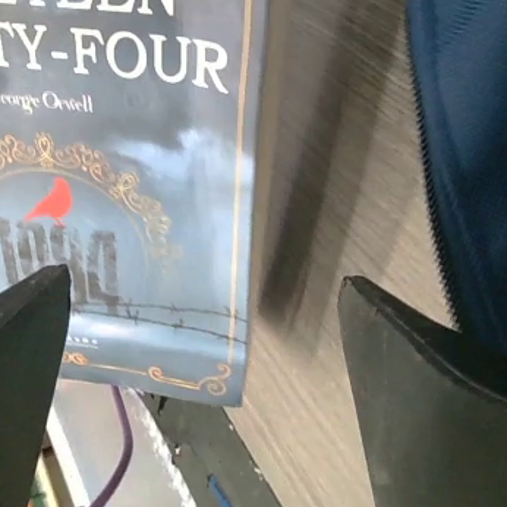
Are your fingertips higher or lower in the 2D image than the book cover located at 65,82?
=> Lower.
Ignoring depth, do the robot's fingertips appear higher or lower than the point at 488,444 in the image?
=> Higher.
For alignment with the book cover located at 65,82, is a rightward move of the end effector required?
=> No.
